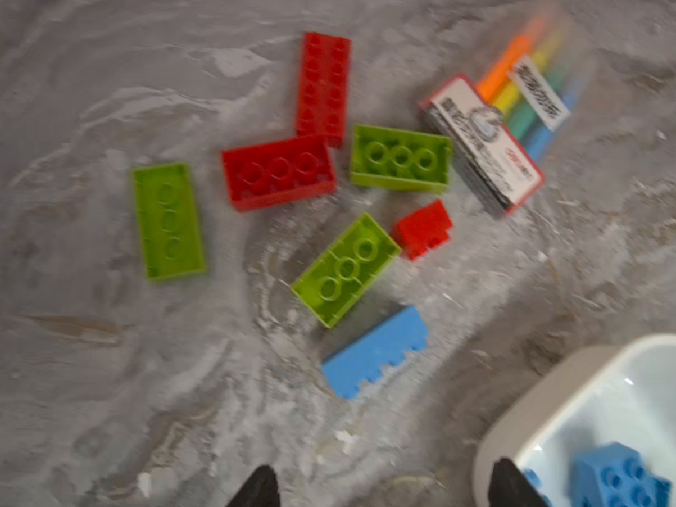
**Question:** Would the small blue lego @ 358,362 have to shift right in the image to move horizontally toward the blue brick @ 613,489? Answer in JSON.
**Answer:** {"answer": "yes"}

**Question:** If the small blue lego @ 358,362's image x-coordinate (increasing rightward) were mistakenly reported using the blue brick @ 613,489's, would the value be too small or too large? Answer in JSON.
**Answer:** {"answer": "too large"}

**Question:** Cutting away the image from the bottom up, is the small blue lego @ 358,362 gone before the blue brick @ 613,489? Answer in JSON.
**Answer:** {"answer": "no"}

